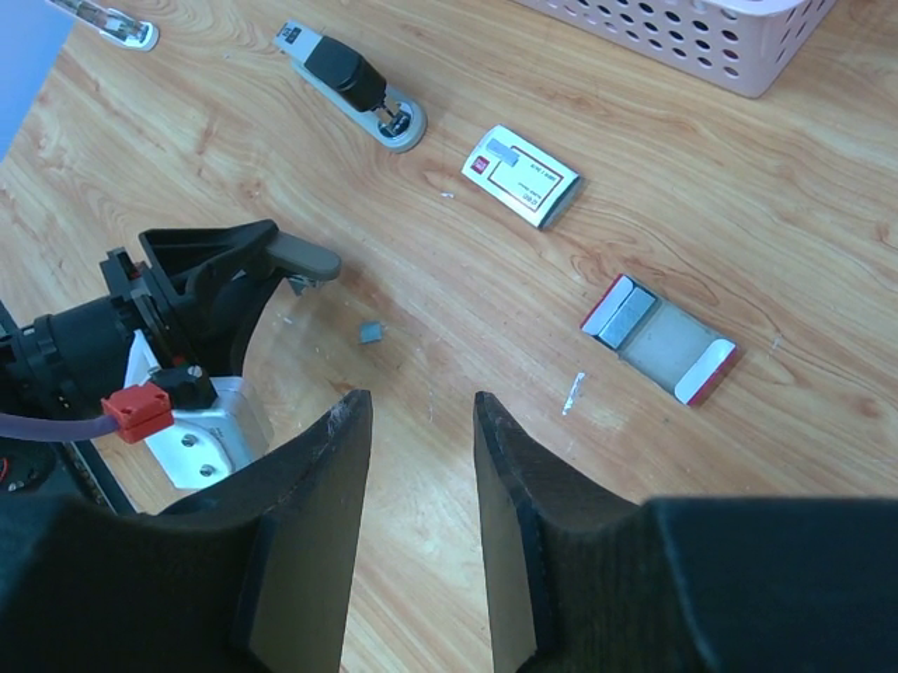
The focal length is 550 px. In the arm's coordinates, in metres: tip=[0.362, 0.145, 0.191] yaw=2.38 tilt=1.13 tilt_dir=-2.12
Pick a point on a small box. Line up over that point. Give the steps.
Small box: pixel (510, 167)
Going straight down, the gripper lands at: (565, 430)
Error right in the picture ≈ -0.023 m
Error up in the picture ≈ 0.159 m
Picture right, in the arm's axes = (cos(yaw), sin(yaw)) = (cos(2.38), sin(2.38)) = (-0.724, 0.690)
Picture up, in the arm's axes = (-sin(yaw), cos(yaw)) = (-0.690, -0.724)
Move = error right × picture right + error up × picture up = -0.023 × (-0.724, 0.690) + 0.159 × (-0.690, -0.724) = (-0.093, -0.131) m
Target = tip + move = (0.362, 0.145) + (-0.093, -0.131) = (0.269, 0.014) m
Distance to move = √((-0.093)² + (-0.131)²) = 0.161 m
Lined up before the move (within 0.02 m)? 0.161 ≥ 0.02, so no
